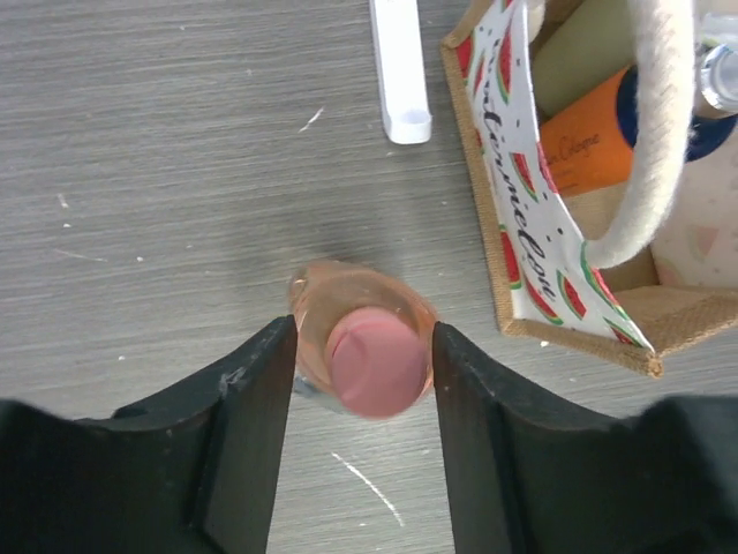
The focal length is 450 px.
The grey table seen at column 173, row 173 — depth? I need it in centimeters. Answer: 32.1 cm
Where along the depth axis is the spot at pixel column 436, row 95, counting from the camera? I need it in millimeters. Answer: 331 mm
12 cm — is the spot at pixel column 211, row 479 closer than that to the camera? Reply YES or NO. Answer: YES
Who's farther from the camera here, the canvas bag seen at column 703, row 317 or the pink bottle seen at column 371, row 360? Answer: the canvas bag
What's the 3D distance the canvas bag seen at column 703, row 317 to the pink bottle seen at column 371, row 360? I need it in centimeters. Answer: 16.6 cm
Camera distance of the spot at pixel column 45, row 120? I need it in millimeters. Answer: 314 mm
